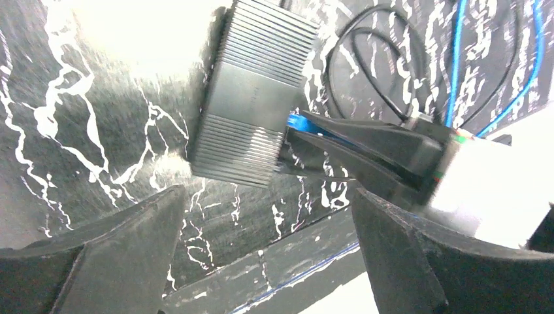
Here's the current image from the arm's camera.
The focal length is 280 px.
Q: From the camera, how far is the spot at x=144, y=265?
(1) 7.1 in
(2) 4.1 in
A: 2
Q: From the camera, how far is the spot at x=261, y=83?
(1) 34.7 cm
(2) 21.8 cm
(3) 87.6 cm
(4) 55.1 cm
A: 2
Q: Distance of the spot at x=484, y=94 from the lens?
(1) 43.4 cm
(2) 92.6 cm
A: 1
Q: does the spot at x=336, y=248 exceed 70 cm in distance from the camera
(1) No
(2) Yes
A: 1
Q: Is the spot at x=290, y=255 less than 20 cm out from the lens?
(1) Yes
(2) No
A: 2
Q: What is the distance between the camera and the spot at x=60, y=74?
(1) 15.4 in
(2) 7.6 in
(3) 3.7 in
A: 2
